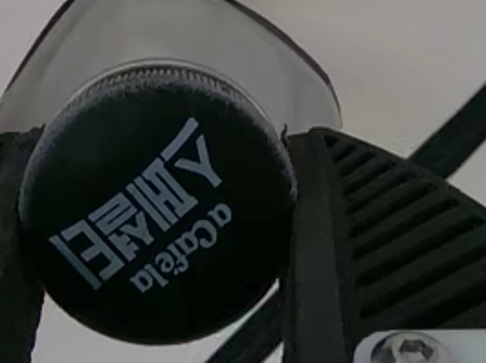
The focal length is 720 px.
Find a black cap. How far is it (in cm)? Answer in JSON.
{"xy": [156, 193], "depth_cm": 9.7}
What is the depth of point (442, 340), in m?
0.066
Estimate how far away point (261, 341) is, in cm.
30.4
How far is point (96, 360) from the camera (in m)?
0.294
